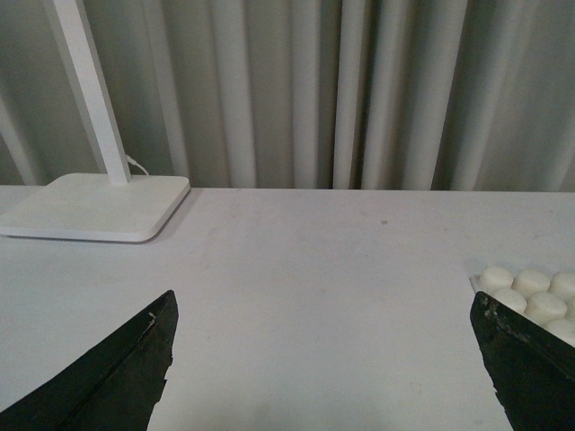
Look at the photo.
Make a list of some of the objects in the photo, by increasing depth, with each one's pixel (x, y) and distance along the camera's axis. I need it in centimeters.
white desk lamp: [116, 206]; 46.5 cm
gray curtain: [406, 94]; 50.2 cm

